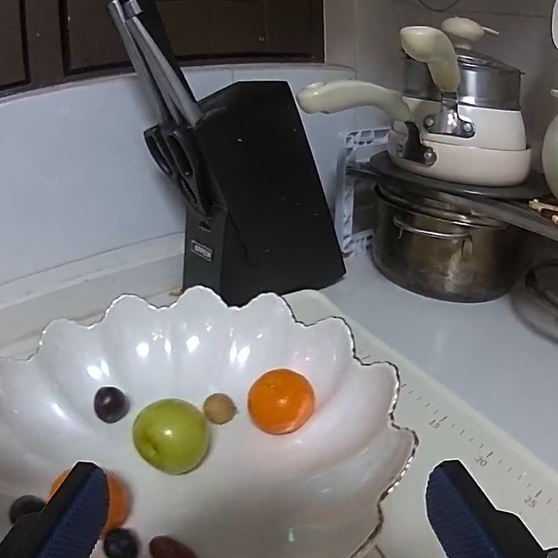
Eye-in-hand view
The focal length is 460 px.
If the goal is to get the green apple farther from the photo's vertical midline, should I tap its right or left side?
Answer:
Right.
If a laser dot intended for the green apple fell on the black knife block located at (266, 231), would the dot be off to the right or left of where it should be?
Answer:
Right.
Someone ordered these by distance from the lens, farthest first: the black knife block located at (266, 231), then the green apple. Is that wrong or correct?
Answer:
Correct.
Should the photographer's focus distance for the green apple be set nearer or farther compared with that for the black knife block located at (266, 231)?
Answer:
Nearer.
